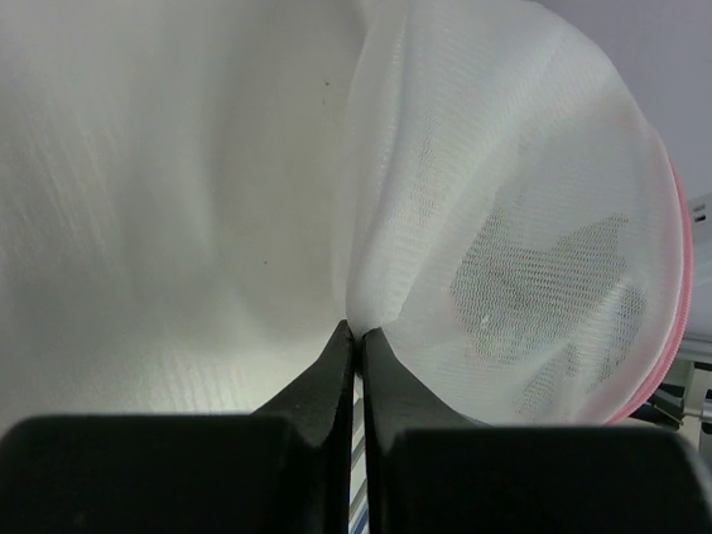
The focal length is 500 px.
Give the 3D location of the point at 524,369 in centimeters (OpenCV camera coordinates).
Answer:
(5.7, 3.5, 16.7)

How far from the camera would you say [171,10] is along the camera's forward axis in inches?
5.50

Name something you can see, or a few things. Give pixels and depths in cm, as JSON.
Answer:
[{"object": "laundry bag", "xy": [518, 216], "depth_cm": 16.4}]

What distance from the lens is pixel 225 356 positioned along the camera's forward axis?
6.90 inches

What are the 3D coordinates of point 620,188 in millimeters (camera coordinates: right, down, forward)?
(88, -26, 163)

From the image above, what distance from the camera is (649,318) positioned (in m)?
0.16

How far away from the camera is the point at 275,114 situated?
0.616ft

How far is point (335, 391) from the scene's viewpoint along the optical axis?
92 millimetres

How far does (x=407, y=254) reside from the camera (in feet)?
0.47

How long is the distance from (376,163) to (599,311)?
3.46 inches

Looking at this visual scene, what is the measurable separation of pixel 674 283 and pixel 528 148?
0.210ft

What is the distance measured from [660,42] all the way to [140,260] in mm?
686

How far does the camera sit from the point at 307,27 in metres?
0.20

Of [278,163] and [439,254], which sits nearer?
[439,254]

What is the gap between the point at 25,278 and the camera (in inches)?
4.38

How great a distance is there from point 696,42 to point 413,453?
0.74m

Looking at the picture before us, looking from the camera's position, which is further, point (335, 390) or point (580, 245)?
point (580, 245)

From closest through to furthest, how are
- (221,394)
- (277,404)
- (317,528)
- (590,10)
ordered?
(317,528)
(277,404)
(221,394)
(590,10)
